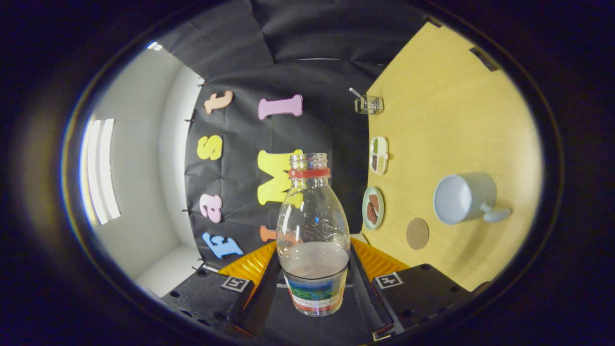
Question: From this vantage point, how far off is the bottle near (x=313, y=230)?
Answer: It's 3.9 in away.

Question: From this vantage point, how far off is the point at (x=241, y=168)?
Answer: It's 36.1 in away.

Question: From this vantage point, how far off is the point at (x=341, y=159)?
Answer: It's 32.2 in away.

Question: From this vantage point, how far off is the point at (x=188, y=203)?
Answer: It's 39.9 in away.

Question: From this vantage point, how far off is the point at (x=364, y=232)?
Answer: It's 30.9 in away.

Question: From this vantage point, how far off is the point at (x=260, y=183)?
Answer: It's 35.6 in away.

